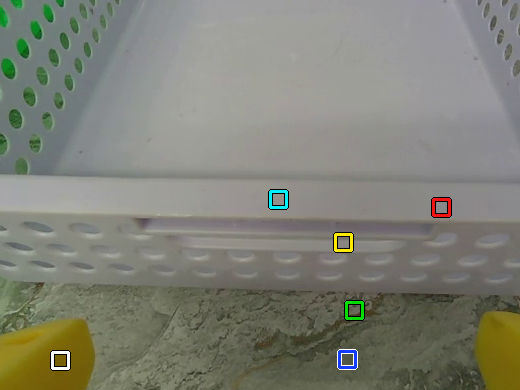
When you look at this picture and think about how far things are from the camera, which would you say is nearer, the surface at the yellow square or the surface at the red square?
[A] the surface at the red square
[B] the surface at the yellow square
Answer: [A]
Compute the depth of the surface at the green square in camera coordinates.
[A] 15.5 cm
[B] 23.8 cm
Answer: [A]
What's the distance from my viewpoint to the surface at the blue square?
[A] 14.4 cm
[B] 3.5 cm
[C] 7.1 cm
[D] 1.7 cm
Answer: [A]
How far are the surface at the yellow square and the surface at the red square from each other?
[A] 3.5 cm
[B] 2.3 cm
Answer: [A]
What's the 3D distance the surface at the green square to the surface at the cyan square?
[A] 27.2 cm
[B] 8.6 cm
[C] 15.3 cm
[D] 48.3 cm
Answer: [B]
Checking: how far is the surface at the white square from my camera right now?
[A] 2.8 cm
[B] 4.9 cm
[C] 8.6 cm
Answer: [C]
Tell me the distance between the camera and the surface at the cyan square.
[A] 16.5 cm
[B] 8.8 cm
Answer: [B]
